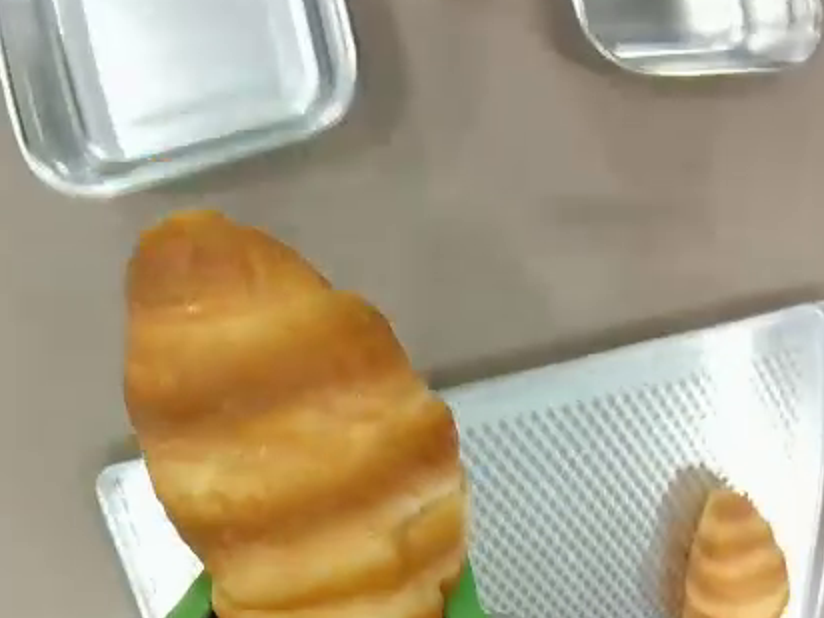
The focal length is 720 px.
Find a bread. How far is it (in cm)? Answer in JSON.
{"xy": [303, 459], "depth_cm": 10.5}
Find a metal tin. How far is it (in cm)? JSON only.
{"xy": [169, 19], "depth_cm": 27.9}
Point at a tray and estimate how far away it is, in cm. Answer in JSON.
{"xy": [597, 455], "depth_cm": 35.1}
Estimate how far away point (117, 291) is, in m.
0.312
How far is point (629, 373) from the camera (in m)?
0.339
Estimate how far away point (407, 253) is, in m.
0.317
